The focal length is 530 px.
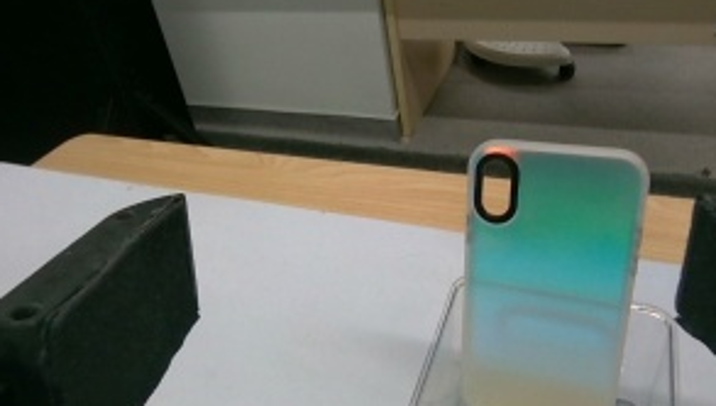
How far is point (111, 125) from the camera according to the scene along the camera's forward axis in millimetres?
1568

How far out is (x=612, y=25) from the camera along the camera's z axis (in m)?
1.226

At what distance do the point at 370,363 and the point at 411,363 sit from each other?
0.025 m

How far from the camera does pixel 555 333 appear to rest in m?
0.244

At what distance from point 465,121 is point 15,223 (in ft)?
4.542

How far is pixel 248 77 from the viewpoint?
1.739 metres

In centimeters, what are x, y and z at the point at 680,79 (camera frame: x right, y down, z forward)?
(107.8, -41.1, 168.6)

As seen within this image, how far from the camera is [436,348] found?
32.0 centimetres

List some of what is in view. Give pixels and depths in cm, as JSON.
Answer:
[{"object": "tray", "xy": [653, 402], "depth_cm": 27.0}, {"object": "case", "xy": [551, 292], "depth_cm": 23.7}]

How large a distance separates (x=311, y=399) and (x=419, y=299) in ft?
0.305

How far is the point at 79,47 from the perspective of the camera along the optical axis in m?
1.422

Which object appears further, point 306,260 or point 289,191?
point 289,191

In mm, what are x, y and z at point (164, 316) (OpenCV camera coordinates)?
(-29, 17, 82)

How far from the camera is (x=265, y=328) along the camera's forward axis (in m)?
0.356

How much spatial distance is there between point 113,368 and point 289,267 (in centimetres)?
32.8

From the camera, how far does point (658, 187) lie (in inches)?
51.65

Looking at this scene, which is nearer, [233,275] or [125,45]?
[233,275]
